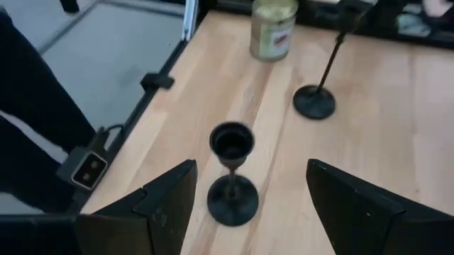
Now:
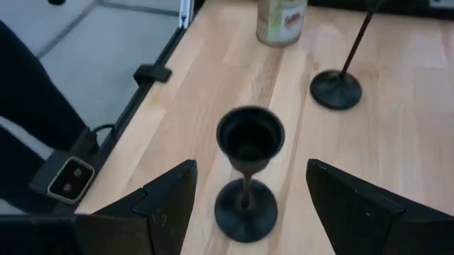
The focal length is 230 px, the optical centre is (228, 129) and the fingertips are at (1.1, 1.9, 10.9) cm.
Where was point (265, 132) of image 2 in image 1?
[243, 140]
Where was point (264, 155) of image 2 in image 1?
[242, 156]
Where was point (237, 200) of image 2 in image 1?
[225, 191]
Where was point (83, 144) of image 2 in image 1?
[98, 140]
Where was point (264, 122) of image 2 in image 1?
[242, 133]
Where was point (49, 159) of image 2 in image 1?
[71, 152]
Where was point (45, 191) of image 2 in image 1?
[69, 179]
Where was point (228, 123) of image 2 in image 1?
[217, 133]
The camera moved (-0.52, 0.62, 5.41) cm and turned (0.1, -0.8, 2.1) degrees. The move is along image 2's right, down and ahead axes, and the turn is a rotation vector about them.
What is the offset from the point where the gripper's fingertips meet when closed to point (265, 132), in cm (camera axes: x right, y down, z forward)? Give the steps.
In image 1: (243, 140)
Lens distortion: small
Without the rotation = (243, 140) rotated by (-0.1, 0.8, -2.1) degrees = (247, 140)
Disparity in x = 247 − 265 = -18 px
Pixels from centre = 247 − 228 = 19 px
Depth = (focal length × move right − pixels from centre × move ahead) ÷ disparity = (230 × (-0.52) − 19 × 5.41) ÷ (-18) = (-119.6 − 102.79) ÷ (-18) = -222.39 ÷ (-18) = 12.4 cm
Right of the camera = (x − centre x) × depth ÷ focal length = (265 − 228) × 12.4 ÷ 230 = 2.0 cm
Down from the camera = (y − centre y) × depth ÷ focal length = (132 − 129) × 12.4 ÷ 230 = 0.2 cm
From the fingertips = (right, down, depth) − fingertips = (2.0, 0.2, 12.4) − (1.1, 1.9, 10.9) = (0.9, -1.7, 1.5) cm
Between the fingers? no
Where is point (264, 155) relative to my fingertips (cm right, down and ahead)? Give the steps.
In image 1: (242, 156)
Lens distortion: small
Without the rotation = (242, 156) rotated by (-0.1, 0.8, -2.1) degrees = (246, 156)
Disparity in x = 246 − 264 = -18 px
Pixels from centre = 246 − 228 = 18 px
Depth = (focal length × move right − pixels from centre × move ahead) ÷ disparity = (230 × (-0.52) − 18 × 5.41) ÷ (-18) = (-119.6 − 97.38) ÷ (-18) = -216.98 ÷ (-18) = 12.1 cm
Right of the camera = (x − centre x) × depth ÷ focal length = (264 − 228) × 12.1 ÷ 230 = 1.9 cm
Down from the camera = (y − centre y) × depth ÷ focal length = (155 − 129) × 12.1 ÷ 230 = 1.4 cm
From the fingertips = (right, down, depth) − fingertips = (1.9, 1.4, 12.1) − (1.1, 1.9, 10.9) = (0.8, -0.5, 1.2) cm
Between the fingers? maybe
